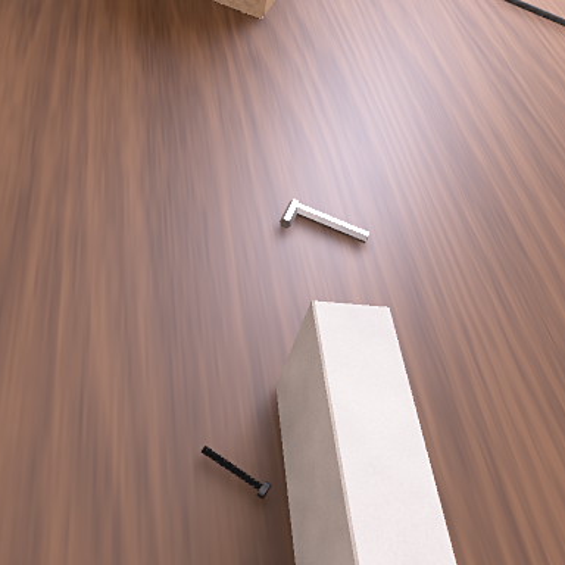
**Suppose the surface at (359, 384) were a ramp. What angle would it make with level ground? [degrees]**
0 deg

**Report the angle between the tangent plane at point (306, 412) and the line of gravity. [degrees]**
0 deg

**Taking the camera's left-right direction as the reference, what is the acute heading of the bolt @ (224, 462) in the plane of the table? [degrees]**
31 deg

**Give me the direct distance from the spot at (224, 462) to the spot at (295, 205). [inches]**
6 inches

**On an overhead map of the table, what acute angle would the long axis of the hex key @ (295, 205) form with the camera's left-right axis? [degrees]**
18 deg

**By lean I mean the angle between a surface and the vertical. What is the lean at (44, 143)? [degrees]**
90 deg

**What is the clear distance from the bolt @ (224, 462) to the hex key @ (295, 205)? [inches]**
5 inches

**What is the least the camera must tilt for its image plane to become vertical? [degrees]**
45 deg

